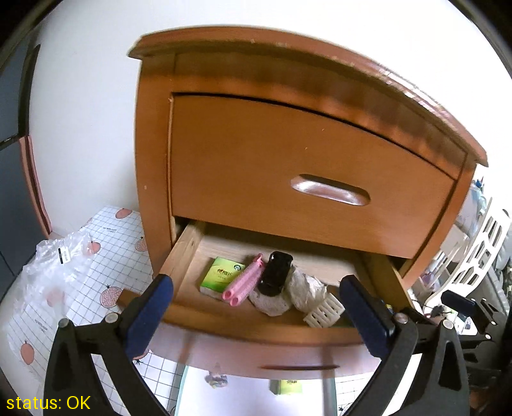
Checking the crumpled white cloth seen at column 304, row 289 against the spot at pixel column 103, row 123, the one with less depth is the crumpled white cloth seen at column 304, row 289.
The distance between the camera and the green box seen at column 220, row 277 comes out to 26.6 cm.
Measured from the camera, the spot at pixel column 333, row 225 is 22.7 cm away.
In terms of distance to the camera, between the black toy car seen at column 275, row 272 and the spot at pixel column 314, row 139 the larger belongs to the black toy car seen at column 275, row 272.
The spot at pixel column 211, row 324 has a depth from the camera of 13.4 cm.
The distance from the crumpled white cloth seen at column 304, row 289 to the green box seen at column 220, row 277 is 11.8 cm.
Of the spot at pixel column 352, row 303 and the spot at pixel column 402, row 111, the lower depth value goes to the spot at pixel column 352, row 303.
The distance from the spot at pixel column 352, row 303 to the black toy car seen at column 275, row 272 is 18.2 cm.
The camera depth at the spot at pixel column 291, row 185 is 20.6 cm.
